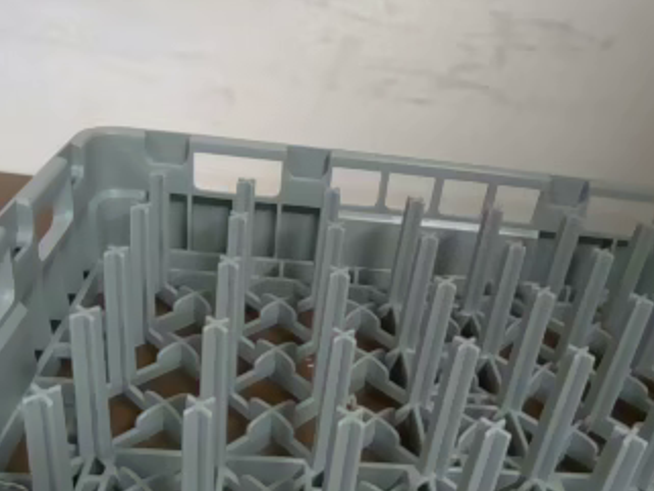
Give me the depth of point [100, 441]. Round it.
12 inches
Give me the depth of point [125, 166]. Round it.
18 inches
Give me the depth of point [563, 434]. Round it.
12 inches
